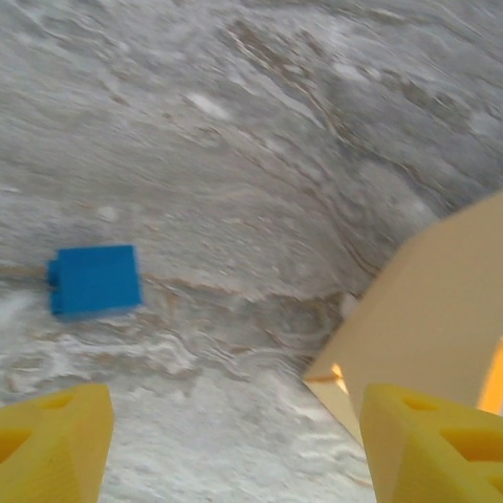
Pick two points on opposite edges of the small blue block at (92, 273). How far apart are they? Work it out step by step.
True size ≈ 3.3 cm
Edge pixels: (89, 248), (97, 313)
Apparent size = sqrt((97 - 89)^2 + (313 - 248)^2) = 65 px
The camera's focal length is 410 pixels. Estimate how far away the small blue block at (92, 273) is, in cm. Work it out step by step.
Depth = focal length * true size / apparent size = 410 * 3.3 / 65 = 20.8 cm
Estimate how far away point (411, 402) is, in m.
0.08
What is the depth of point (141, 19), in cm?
30.1
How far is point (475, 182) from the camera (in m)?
0.40
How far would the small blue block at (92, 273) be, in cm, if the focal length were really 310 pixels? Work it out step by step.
Depth = focal length * true size / apparent size = 310 * 3.3 / 65 = 15.7 cm
